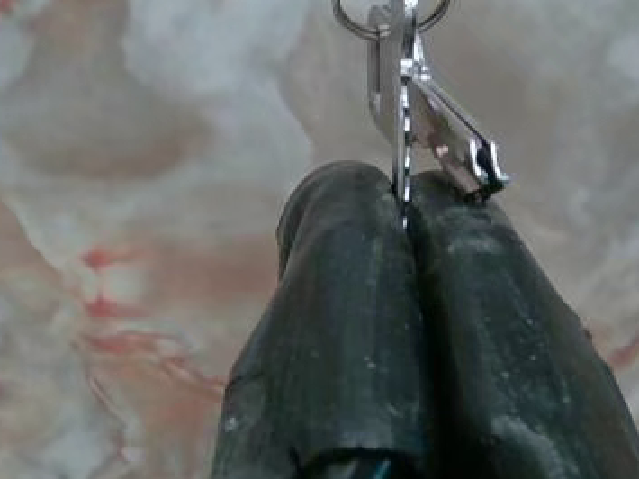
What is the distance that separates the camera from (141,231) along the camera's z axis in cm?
25.6

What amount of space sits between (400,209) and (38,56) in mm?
173

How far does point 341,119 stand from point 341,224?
0.17 m

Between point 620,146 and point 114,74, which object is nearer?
point 114,74

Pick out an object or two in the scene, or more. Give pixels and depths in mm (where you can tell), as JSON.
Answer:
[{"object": "key ring", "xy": [395, 29]}, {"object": "orange-veined marble board", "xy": [42, 103], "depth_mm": 225}]

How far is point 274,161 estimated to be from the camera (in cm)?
24.9

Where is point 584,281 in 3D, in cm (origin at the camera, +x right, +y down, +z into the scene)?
(11.1, 1.8, 30.3)

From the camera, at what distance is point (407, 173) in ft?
0.29

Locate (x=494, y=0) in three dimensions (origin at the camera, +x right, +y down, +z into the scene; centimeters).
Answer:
(5.7, -7.9, 22.9)

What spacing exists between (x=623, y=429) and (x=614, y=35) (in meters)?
0.21

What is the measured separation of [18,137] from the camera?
0.754 feet

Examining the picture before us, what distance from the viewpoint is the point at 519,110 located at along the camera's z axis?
0.25 meters

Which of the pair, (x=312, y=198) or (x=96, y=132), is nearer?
(x=312, y=198)

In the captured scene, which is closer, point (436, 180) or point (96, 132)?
point (436, 180)

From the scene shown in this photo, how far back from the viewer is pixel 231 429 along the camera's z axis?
0.06 m

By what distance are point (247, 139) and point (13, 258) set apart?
93 millimetres

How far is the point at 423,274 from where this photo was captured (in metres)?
0.07

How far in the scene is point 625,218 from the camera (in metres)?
0.29
